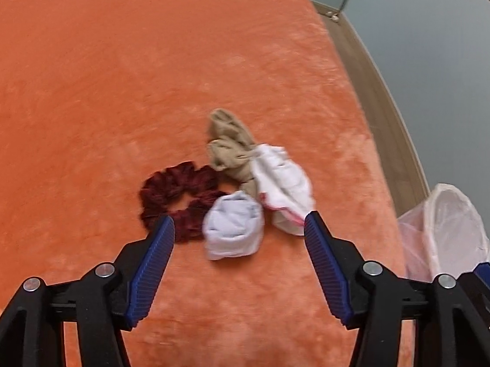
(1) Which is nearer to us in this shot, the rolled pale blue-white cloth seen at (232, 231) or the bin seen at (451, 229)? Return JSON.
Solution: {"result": "rolled pale blue-white cloth"}
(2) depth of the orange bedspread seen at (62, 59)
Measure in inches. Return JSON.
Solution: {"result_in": 12.5}
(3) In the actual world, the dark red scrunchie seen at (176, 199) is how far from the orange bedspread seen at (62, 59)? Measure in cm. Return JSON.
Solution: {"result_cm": 27.1}
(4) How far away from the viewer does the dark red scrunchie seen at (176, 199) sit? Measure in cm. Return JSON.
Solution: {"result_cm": 25.9}
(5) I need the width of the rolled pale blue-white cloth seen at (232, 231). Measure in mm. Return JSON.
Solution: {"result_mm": 51}
